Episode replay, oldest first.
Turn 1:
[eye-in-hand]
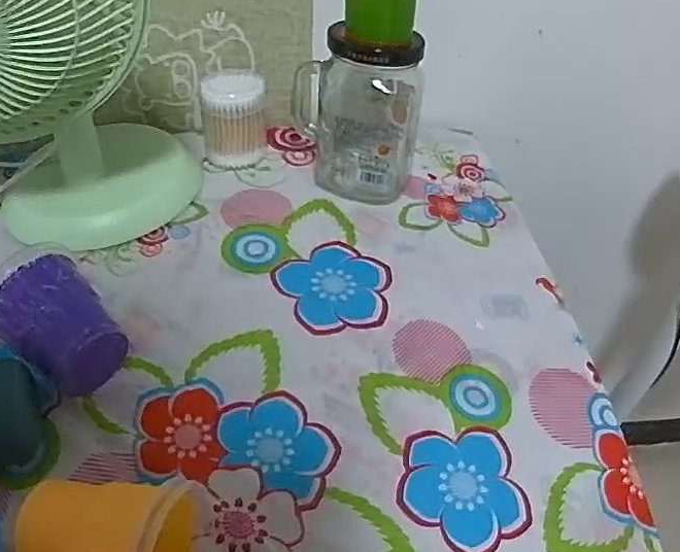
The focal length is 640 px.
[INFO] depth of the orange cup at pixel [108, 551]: 23.7 centimetres
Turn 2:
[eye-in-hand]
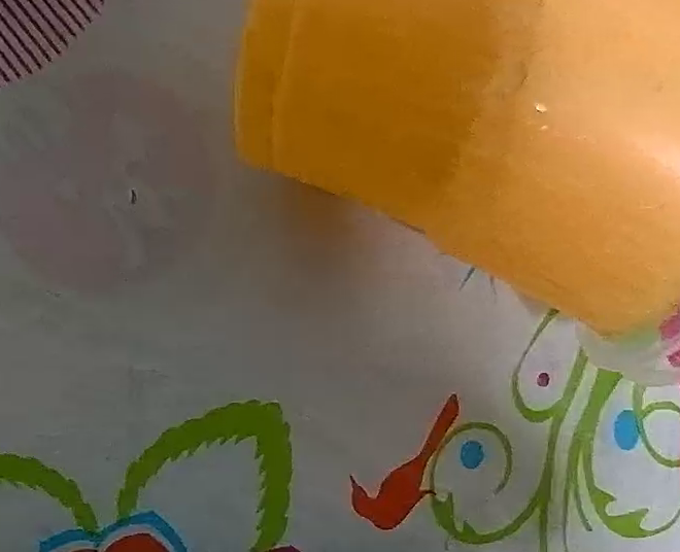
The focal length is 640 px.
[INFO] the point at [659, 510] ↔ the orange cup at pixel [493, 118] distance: 11.1 centimetres
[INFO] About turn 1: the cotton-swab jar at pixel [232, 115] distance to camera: 52.6 centimetres
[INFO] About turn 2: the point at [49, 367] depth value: 11.4 centimetres
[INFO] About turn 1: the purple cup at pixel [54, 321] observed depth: 34.1 centimetres
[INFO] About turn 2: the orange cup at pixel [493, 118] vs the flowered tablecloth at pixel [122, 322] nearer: the orange cup
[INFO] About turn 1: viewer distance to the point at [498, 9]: 58.1 centimetres
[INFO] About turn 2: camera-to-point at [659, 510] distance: 13.8 centimetres
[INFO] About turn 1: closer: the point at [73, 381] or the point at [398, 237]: the point at [73, 381]
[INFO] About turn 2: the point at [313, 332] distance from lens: 12.6 centimetres
